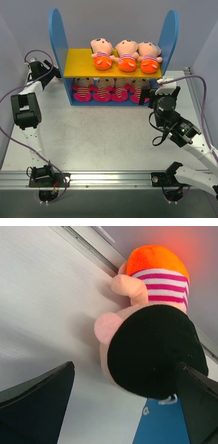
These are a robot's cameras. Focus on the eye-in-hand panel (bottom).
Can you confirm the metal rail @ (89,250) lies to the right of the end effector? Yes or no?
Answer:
no
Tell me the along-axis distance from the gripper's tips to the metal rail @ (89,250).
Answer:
14.5 centimetres
